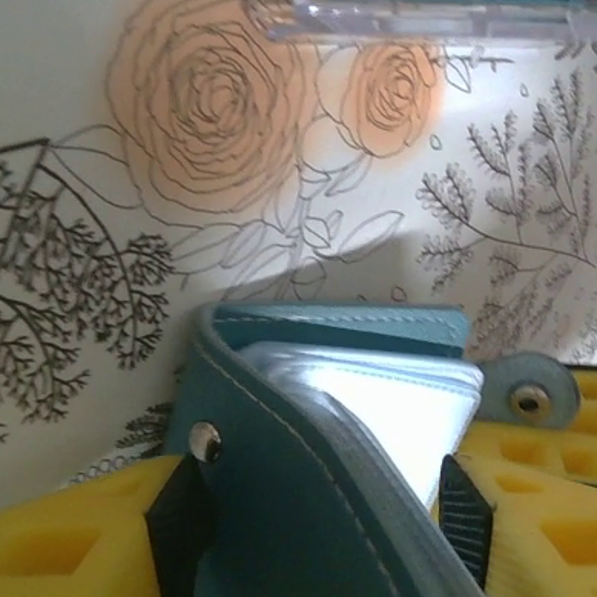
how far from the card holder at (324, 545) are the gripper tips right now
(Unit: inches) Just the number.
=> 0.7
